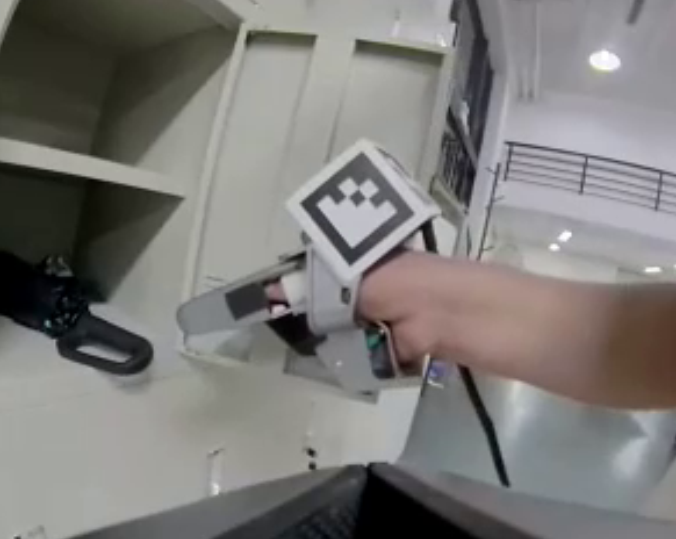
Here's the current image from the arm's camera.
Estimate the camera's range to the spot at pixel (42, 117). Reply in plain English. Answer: Depth: 50.8cm.
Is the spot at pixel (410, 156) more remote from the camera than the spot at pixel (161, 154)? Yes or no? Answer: no
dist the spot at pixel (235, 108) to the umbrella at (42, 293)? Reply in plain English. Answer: Around 31.9cm, point to point.
